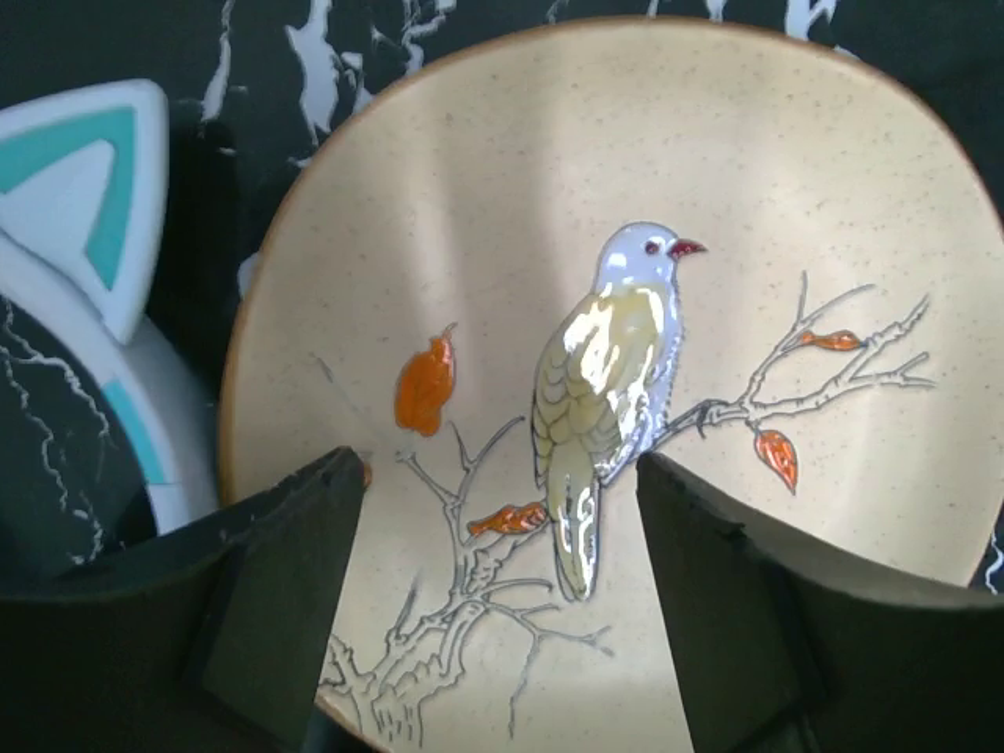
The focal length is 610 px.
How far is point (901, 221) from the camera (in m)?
0.147
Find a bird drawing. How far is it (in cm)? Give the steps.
Pixel: (628, 360)
Edge pixels: (563, 593), (633, 223)
Size in pixels = √((633 − 563)² + (593 − 223)²) = 377 px
True size ≈ 10.2 cm
Distance = focal length × true size / size in pixels = 610 × 10.2 / 377 = 16.5 cm
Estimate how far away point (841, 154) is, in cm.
14.0
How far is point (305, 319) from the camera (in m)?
0.135
